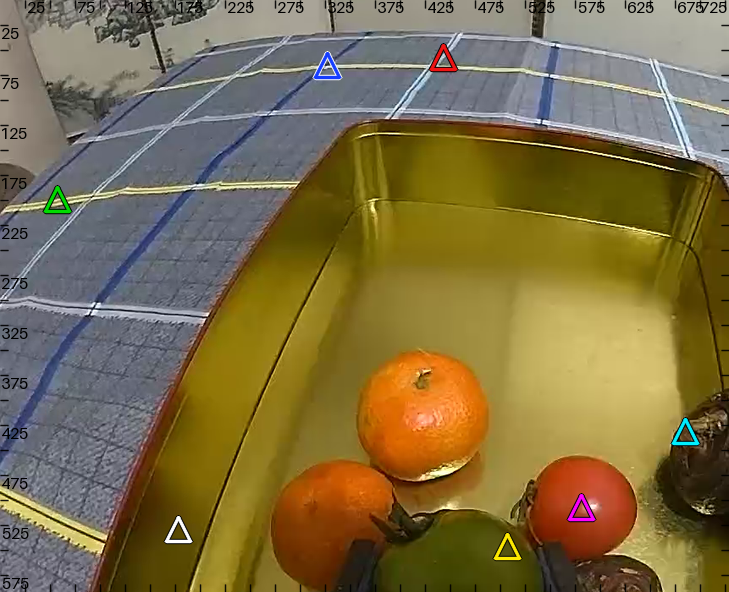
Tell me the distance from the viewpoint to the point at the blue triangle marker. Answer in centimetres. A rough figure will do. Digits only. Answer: 47
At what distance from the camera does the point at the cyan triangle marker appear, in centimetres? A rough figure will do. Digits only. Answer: 13
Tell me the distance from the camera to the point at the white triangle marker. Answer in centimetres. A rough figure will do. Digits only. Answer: 14
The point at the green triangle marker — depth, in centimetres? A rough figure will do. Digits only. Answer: 38
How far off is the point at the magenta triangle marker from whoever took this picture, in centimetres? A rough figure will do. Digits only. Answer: 12
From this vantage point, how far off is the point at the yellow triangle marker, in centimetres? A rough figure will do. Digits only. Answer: 9
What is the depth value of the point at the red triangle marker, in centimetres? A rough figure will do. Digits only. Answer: 46
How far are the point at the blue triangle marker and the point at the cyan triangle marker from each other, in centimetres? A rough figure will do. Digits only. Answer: 46
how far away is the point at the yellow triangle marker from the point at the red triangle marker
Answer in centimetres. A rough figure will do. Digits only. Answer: 46
